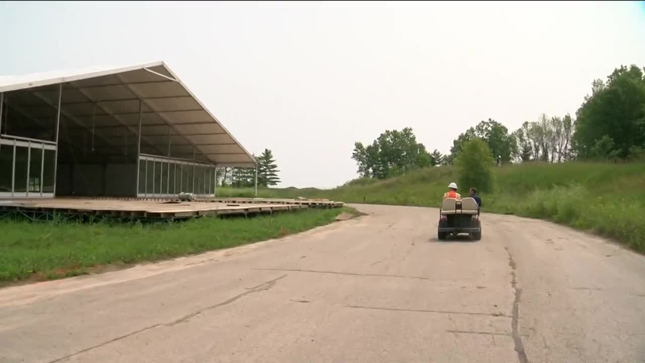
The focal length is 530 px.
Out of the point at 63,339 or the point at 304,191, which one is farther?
the point at 304,191

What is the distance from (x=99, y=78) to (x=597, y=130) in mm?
54128

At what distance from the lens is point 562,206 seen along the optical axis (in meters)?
27.8

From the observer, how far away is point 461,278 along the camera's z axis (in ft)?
33.1

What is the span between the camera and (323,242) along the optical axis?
657 inches

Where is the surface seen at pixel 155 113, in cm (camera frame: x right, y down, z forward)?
(-1096, -446, 3506)

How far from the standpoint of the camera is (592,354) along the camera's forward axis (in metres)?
5.56

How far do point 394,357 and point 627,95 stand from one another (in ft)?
177

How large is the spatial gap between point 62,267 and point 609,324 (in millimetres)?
9752

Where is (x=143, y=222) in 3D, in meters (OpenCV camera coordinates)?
(-6.28, 1.43, 18.73)

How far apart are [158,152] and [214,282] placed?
31.7 meters

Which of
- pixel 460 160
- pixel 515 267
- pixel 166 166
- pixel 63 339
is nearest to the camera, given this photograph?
pixel 63 339

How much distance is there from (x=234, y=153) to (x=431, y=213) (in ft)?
51.5

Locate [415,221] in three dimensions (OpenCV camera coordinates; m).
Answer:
(4.67, 2.01, 26.73)

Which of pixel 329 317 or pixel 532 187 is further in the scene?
pixel 532 187

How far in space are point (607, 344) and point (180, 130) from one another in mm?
34449

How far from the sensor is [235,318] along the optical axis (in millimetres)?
7016

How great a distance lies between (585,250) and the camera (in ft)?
47.9

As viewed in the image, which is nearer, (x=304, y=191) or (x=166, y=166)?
(x=166, y=166)

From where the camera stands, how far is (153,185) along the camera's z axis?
37.1m

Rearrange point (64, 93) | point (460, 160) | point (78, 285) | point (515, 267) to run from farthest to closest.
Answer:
point (460, 160)
point (64, 93)
point (515, 267)
point (78, 285)

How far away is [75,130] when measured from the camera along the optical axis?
121 feet

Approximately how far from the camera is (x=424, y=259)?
41.4 ft
